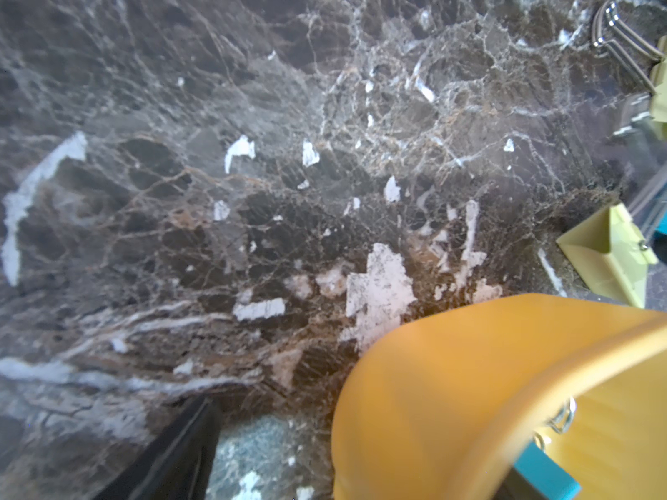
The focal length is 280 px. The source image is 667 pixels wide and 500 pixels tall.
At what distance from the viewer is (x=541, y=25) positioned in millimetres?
130

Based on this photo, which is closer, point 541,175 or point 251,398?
point 251,398

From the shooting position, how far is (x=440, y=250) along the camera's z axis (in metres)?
0.123

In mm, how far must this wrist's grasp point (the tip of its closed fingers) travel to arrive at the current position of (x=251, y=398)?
25

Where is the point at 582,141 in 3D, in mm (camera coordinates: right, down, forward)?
(130, -53, 151)

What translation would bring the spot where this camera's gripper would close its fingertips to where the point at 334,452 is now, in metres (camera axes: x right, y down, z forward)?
(0.004, 0.018, 0.005)

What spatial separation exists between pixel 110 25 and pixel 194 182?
42 millimetres

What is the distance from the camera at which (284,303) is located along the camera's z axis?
0.098 metres

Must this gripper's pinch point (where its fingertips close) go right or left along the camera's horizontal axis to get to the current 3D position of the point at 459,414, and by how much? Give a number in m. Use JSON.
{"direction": "right", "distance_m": 0.036}

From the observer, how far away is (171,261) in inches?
3.26

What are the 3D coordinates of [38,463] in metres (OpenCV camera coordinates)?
(-0.083, 0.056, 0.075)

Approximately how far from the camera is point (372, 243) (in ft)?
0.357

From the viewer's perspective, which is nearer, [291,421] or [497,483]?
[497,483]

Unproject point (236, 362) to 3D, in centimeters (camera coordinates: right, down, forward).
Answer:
(-3.3, 3.5, 9.3)

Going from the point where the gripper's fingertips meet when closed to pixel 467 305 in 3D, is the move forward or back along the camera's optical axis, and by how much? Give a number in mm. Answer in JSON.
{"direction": "forward", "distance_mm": 37}

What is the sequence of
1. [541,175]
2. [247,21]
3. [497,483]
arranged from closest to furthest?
[497,483], [247,21], [541,175]

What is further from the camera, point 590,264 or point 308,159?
point 590,264

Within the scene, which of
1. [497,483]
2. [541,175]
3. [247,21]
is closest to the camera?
[497,483]

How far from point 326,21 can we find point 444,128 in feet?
0.193

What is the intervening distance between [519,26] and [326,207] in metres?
0.117

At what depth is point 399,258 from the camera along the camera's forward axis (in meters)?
0.115

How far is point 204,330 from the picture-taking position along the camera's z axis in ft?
0.290

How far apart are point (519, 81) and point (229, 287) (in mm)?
149

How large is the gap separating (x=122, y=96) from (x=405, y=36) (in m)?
0.096

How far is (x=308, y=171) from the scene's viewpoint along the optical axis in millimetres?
96

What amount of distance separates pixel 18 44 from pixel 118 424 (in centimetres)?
9.8

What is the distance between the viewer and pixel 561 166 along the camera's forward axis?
0.146 metres
